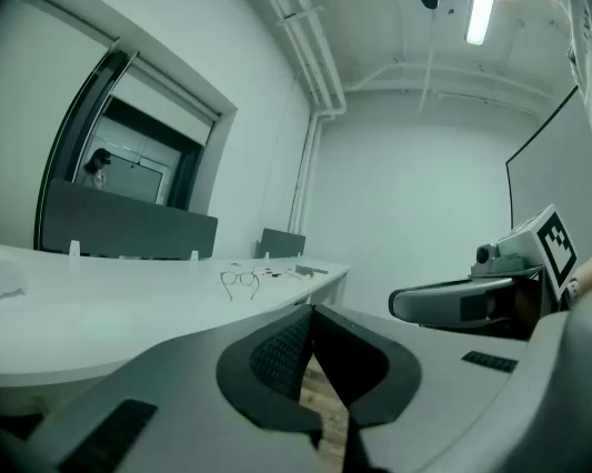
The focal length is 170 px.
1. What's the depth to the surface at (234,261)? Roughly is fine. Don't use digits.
One hundred eleven centimetres
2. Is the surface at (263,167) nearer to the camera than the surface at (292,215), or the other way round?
The surface at (263,167)
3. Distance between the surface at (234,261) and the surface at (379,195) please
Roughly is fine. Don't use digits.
One hundred seventy-three centimetres
